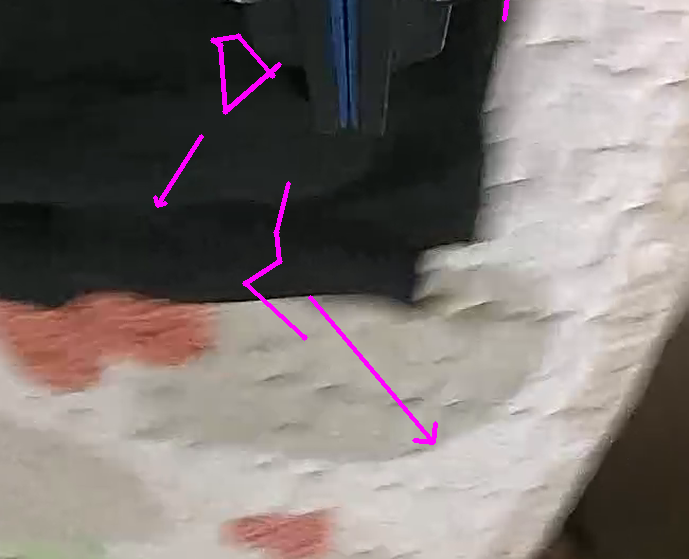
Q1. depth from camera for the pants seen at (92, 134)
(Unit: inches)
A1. 5.4in.

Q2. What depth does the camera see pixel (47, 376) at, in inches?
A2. 9.1in.

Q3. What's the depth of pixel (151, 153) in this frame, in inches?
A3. 5.6in.

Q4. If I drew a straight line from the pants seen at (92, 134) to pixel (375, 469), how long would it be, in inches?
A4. 6.6in.

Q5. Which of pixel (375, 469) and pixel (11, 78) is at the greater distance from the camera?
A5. Pixel (375, 469).

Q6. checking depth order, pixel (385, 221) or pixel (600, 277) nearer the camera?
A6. Pixel (385, 221).

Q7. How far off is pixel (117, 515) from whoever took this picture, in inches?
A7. 10.5in.

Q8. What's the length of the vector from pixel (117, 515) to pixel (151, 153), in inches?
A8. 7.6in.

